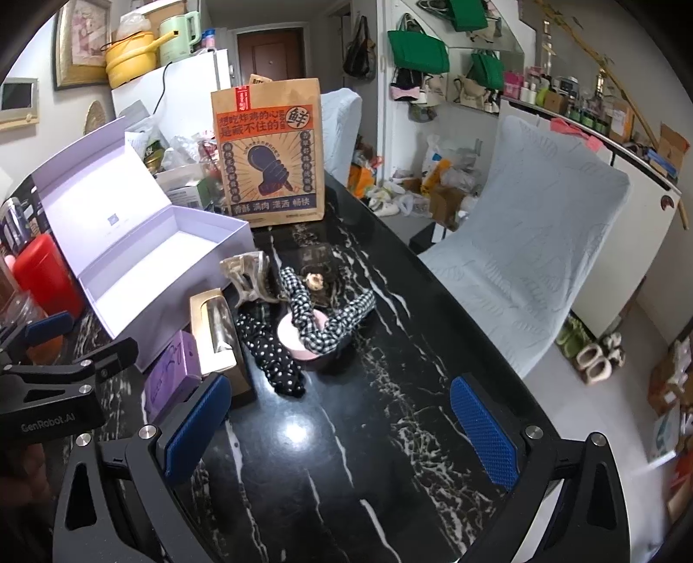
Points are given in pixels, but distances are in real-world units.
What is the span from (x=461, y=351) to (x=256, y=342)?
19.8 centimetres

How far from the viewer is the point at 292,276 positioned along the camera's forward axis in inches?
9.73

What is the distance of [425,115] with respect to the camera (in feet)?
5.482

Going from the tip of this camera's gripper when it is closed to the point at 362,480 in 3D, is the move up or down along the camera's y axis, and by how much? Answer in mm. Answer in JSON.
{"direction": "down", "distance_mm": 102}

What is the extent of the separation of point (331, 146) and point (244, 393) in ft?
2.018

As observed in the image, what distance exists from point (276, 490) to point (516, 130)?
0.918m

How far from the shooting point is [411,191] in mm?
2029

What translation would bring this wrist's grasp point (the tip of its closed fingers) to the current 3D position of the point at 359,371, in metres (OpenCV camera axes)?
(0.015, 0.032, 0.105)

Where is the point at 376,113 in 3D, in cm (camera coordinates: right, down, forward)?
(27.3, -141.3, 170.8)

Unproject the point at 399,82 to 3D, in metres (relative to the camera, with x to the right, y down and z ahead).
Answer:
(0.415, -1.513, 1.406)

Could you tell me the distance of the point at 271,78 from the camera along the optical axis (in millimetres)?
2683

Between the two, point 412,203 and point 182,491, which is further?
point 412,203

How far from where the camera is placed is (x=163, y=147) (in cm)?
52.1

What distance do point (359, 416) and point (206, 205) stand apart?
19.03 inches

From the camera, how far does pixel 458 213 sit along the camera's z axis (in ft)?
4.880

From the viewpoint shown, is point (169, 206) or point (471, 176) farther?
point (471, 176)

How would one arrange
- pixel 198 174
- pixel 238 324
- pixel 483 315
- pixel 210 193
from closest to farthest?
pixel 238 324
pixel 198 174
pixel 210 193
pixel 483 315

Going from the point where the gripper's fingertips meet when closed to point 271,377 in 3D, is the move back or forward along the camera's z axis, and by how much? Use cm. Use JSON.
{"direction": "forward", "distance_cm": 8.3}

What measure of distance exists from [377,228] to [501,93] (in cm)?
245.2

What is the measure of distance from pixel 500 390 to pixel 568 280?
0.535 meters

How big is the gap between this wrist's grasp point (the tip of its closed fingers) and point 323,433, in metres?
0.100

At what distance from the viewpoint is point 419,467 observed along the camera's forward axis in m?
0.170

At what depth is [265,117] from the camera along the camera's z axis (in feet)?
0.969

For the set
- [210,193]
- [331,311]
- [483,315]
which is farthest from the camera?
[483,315]

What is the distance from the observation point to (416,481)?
0.529 feet

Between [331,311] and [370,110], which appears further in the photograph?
[370,110]

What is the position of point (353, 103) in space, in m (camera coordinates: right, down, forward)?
(0.028, -0.459, 0.517)
